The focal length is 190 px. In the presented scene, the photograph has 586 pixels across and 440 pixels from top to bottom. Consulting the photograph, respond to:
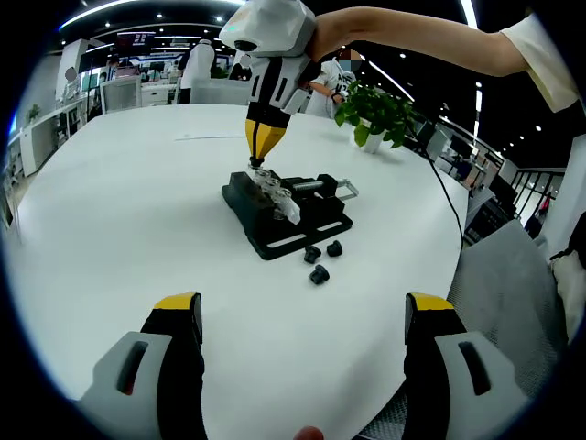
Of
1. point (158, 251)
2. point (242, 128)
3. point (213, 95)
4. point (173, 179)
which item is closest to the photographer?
point (158, 251)

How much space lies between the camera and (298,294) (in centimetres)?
17.0

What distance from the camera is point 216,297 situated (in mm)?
143

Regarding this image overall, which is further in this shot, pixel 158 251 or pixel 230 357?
pixel 158 251

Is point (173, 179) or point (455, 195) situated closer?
point (173, 179)

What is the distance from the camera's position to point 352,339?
141mm

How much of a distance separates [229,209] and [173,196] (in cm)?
8.7

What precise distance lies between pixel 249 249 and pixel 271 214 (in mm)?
45

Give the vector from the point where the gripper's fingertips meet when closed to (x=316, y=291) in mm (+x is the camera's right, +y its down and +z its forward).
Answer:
(12, 19, 63)

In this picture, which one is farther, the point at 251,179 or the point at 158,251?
the point at 251,179

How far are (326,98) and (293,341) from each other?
1559 millimetres

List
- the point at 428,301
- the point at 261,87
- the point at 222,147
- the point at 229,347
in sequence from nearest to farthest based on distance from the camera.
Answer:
the point at 428,301 < the point at 229,347 < the point at 261,87 < the point at 222,147

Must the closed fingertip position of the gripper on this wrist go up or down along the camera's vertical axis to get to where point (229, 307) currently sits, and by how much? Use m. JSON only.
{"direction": "down", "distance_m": 0.021}

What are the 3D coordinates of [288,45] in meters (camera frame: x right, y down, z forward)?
(-0.010, -0.152, 0.128)

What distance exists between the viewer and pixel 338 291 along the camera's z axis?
0.183 m

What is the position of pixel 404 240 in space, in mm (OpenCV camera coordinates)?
(178, 49, 295)

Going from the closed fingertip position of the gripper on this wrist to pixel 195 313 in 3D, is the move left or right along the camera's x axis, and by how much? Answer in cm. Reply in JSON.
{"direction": "left", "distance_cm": 5.9}

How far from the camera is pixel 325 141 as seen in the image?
27.33 inches

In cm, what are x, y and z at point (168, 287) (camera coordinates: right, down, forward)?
(-11.6, 6.6, 13.1)

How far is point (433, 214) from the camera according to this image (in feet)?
1.468

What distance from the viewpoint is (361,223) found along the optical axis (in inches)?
11.87

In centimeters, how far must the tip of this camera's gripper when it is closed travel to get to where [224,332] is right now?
7.1

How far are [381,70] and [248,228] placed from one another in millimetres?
5947

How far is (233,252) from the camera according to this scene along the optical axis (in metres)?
0.189

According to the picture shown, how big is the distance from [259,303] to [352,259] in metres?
0.127

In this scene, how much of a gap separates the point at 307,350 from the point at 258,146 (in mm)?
210

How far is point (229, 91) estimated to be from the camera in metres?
1.058
